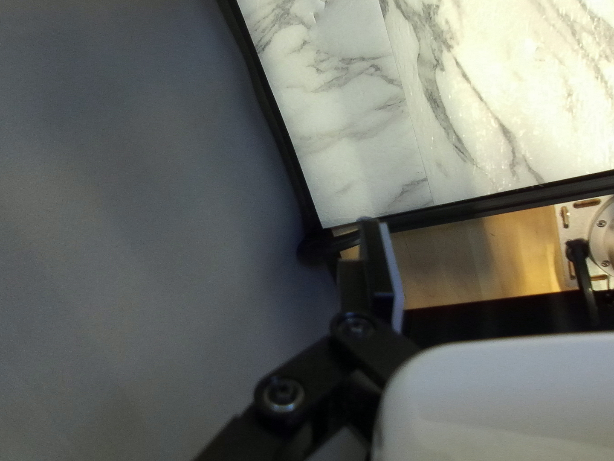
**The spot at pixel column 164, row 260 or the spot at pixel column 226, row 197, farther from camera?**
Farther: the spot at pixel column 226, row 197

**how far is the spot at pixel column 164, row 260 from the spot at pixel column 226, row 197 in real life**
12.4 cm or so.

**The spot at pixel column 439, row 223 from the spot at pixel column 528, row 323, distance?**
I'd say 18.1 cm.

